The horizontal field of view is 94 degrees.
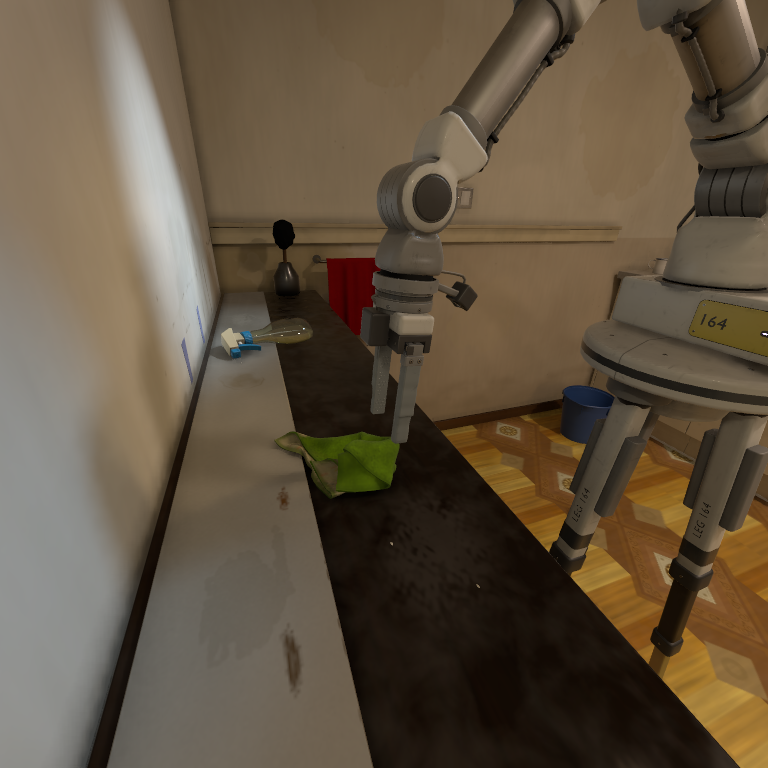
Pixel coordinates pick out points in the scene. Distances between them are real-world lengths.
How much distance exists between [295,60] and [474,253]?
104.7 centimetres

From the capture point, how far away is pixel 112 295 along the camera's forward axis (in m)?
0.365

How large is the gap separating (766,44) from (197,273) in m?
3.003

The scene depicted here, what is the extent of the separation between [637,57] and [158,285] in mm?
2313

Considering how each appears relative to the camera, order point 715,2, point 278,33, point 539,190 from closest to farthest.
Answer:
1. point 715,2
2. point 278,33
3. point 539,190

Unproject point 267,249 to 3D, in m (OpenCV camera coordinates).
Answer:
(-0.479, -0.553, 1.469)

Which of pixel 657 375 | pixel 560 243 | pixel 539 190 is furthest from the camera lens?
pixel 560 243

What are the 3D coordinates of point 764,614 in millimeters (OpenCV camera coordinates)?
(1278, 774, 1200)

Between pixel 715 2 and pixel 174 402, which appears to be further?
pixel 174 402

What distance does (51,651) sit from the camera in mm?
208

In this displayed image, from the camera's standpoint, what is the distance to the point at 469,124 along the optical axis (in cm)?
31.5

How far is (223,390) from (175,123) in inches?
29.77

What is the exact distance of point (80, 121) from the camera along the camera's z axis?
13.59 inches

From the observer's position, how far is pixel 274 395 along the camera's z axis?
0.657 meters

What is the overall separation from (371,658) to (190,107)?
1.619m

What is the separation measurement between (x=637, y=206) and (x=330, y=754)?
259.4 cm

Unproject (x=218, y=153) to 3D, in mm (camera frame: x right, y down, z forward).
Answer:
(-597, -831, 1288)

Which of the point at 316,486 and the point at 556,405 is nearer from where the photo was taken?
the point at 316,486

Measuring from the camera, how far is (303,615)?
0.300 metres

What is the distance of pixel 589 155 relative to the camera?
1.771 metres

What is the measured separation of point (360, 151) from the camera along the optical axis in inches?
56.47

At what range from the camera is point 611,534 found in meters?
1.492

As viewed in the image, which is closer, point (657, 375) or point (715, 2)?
point (715, 2)
